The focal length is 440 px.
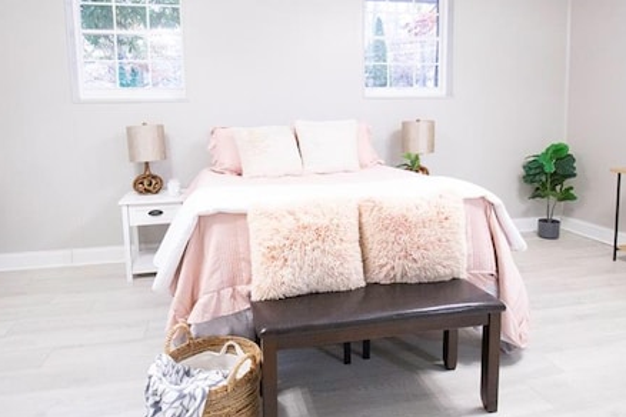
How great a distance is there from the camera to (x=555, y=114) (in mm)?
4256

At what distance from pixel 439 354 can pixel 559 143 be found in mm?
2968

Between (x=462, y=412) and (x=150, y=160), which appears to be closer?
(x=462, y=412)

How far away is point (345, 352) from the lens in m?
2.08

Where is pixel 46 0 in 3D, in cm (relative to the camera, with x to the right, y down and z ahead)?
(-199, -156, 322)

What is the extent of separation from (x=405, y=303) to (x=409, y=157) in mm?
2274

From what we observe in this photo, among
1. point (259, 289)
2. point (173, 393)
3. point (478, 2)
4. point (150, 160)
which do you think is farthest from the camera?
point (478, 2)

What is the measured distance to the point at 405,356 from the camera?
2.13 metres

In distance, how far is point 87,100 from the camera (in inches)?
134

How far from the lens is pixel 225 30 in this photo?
138 inches

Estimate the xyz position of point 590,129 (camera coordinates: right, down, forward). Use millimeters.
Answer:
(2531, -727, 4006)

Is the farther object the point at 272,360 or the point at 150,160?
the point at 150,160

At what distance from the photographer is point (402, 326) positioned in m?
1.57

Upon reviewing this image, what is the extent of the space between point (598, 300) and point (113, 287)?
3.07 metres

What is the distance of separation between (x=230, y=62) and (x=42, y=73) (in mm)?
1419

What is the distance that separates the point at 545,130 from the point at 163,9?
12.0 ft

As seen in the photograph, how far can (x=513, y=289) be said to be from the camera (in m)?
2.06

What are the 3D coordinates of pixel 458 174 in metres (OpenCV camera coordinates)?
(1.37, -0.32, 4.17)

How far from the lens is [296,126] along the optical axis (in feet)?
11.0

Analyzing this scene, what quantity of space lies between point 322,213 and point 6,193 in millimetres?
2915

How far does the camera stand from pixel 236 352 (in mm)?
1711

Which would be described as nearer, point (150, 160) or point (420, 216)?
point (420, 216)

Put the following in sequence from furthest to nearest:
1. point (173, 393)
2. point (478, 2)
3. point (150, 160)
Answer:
point (478, 2) → point (150, 160) → point (173, 393)
